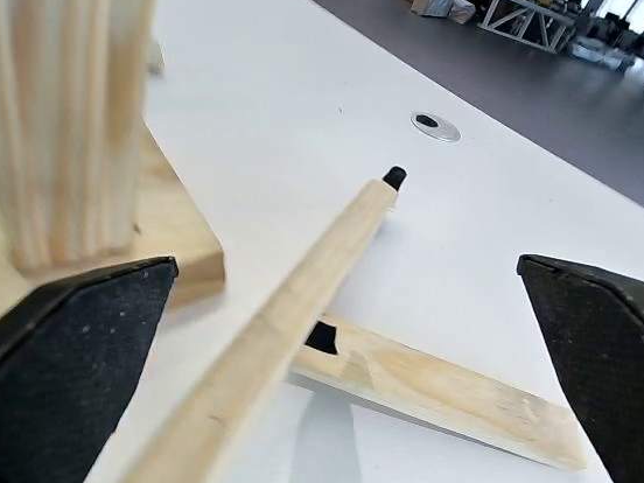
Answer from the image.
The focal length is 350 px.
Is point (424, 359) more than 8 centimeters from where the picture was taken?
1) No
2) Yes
2)
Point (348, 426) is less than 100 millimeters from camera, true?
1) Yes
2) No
2)
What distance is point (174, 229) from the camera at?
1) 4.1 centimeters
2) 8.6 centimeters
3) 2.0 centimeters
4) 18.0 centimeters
4)
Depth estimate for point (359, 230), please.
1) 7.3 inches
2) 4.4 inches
1)
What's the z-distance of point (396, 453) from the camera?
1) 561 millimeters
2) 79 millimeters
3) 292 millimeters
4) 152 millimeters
4)
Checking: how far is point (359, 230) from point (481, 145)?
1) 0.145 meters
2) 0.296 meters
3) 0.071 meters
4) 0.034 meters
2)
